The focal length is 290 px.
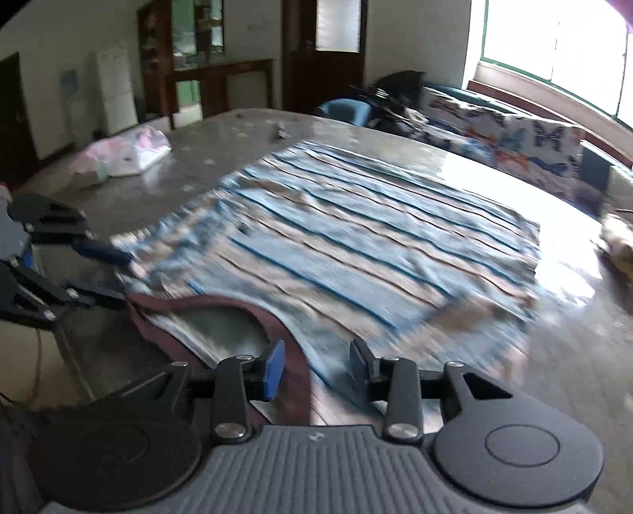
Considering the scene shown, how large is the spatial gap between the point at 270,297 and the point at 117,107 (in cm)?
485.8

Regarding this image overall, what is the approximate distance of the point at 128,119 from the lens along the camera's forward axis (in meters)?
3.424

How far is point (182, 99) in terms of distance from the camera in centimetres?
391.0

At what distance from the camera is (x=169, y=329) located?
20.8 centimetres

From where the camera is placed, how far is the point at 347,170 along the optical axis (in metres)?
0.439

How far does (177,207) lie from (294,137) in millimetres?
316

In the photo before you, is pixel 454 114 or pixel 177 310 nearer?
pixel 177 310

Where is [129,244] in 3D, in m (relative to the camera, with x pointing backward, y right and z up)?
(-0.276, -0.206, 0.032)

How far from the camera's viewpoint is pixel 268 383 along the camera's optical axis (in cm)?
9.5

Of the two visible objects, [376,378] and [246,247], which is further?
[246,247]

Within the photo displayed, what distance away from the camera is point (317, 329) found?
0.707ft

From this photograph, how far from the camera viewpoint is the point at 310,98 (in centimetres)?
252.3

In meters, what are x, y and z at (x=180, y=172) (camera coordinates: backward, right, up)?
(-0.439, -0.230, 0.172)

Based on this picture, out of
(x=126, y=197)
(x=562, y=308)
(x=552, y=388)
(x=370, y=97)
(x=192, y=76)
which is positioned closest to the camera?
(x=552, y=388)

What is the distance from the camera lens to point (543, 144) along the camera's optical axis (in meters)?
1.258

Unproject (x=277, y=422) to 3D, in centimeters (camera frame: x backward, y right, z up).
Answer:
(-16.3, -2.4, -9.1)

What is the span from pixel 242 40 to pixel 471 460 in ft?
11.314

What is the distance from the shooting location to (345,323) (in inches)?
8.67

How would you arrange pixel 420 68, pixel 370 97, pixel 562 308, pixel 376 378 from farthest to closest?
pixel 420 68
pixel 370 97
pixel 562 308
pixel 376 378

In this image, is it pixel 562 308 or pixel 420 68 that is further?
pixel 420 68

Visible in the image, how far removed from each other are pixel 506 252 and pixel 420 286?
0.141 meters

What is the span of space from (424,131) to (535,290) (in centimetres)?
161.8

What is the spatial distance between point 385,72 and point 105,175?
2.158 m
